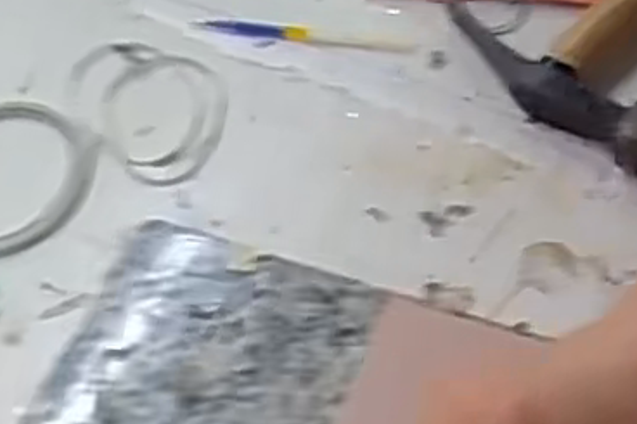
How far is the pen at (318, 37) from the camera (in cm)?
60.6
